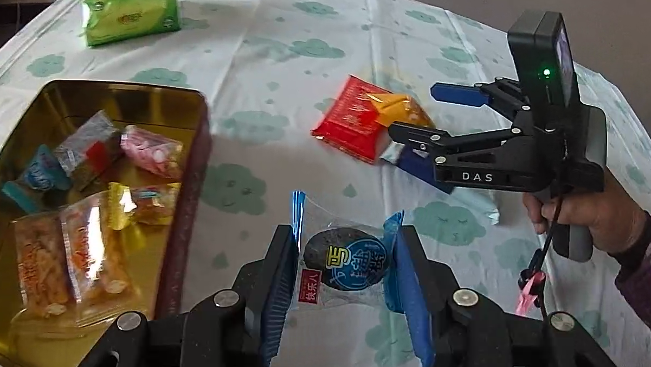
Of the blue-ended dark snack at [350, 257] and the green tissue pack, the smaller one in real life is the blue-ended dark snack.
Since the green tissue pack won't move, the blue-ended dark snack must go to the left in the image to meet it.
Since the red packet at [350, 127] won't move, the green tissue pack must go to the right in the image to meet it.
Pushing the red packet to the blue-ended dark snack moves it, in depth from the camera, closer
